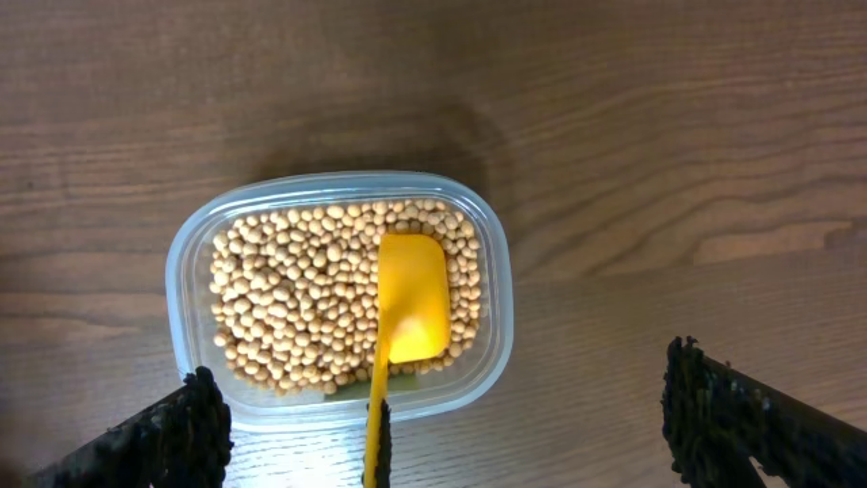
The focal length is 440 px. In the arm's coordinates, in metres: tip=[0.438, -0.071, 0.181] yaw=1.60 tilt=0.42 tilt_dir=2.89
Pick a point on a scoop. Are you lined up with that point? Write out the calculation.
Scoop: at (413, 336)
Spot straight below the gripper: (400, 310)
Error right in the image: about 0.006 m
Error up in the image: about -0.012 m
Image right, in the arm's axes = (cos(yaw), sin(yaw)) = (cos(1.60), sin(1.60)) = (-0.029, 1.000)
Image up, in the arm's axes = (-sin(yaw), cos(yaw)) = (-1.000, -0.029)
Move = error right * image right + error up * image up = 0.006 * (-0.029, 1.000) + (-0.012) * (-1.000, -0.029) = (0.012, 0.006) m
Target = tip + move = (0.438, -0.071) + (0.012, 0.006) = (0.450, -0.065) m
Distance to move = sqrt(0.012^2 + 0.006^2) = 0.013 m
Lined up (within 0.02 m)? 0.013 < 0.02, so yes
